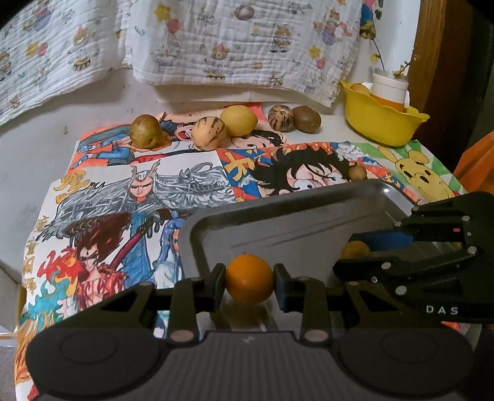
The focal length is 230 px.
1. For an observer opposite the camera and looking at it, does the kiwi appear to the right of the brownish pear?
no
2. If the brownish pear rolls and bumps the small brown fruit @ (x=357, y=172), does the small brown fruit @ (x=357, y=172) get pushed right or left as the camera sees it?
right
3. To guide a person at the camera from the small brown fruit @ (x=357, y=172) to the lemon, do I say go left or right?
left
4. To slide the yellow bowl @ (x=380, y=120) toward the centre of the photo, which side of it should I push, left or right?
right
